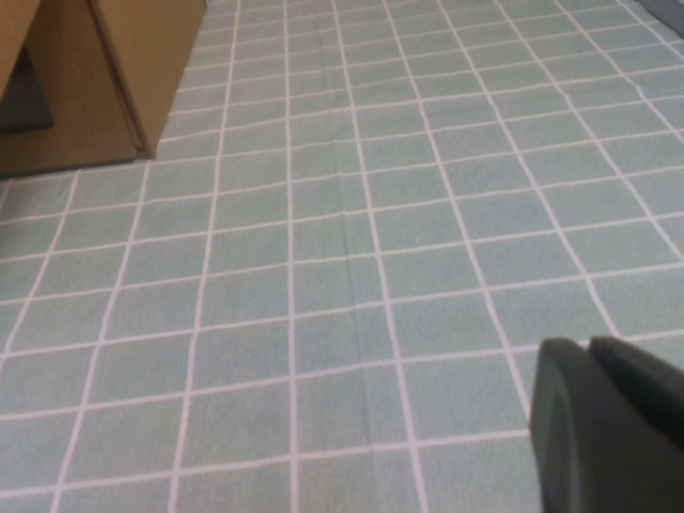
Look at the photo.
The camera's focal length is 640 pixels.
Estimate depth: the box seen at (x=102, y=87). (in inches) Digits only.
15.4
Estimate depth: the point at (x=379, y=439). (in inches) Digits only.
9.7
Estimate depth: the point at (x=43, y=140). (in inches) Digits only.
16.2
